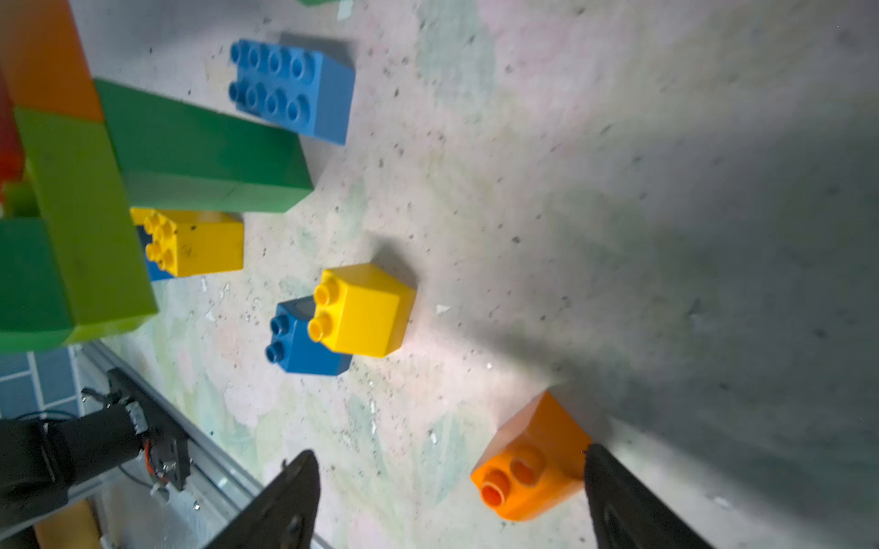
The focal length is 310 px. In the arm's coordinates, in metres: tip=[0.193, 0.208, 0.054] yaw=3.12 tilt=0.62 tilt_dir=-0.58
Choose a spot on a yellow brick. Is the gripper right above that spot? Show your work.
Yellow brick: pixel (364, 302)
Going straight down, the gripper lands at: (498, 398)
Gap right in the image ≈ -0.052 m
Gap up in the image ≈ 0.037 m
Image right, in the arm's axes = (cos(yaw), sin(yaw)) = (cos(3.12), sin(3.12)) = (-1.000, 0.022)
Image up, in the arm's axes = (-sin(yaw), cos(yaw)) = (-0.022, -1.000)
Move = gap right × image right + gap up × image up = -0.052 × (-1.000, 0.022) + 0.037 × (-0.022, -1.000) = (0.051, -0.038) m
Target = tip + move = (0.193, 0.208) + (0.051, -0.038) = (0.244, 0.170) m
Length of the move = √(0.051² + (-0.038)²) = 0.064 m
Lined up (within 0.02 m)? 0.064 ≥ 0.02, so no
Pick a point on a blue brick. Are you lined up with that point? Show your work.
Blue brick: pixel (294, 86)
Going straight down, the gripper lands at: (498, 398)
Gap right in the image ≈ -0.094 m
Gap up in the image ≈ 0.126 m
Image right, in the arm's axes = (cos(yaw), sin(yaw)) = (cos(3.12), sin(3.12)) = (-1.000, 0.022)
Image up, in the arm's axes = (-sin(yaw), cos(yaw)) = (-0.022, -1.000)
Move = gap right × image right + gap up × image up = -0.094 × (-1.000, 0.022) + 0.126 × (-0.022, -1.000) = (0.091, -0.128) m
Target = tip + move = (0.193, 0.208) + (0.091, -0.128) = (0.284, 0.080) m
Length of the move = √(0.091² + (-0.128)²) = 0.157 m
Lined up (within 0.02 m)? 0.157 ≥ 0.02, so no
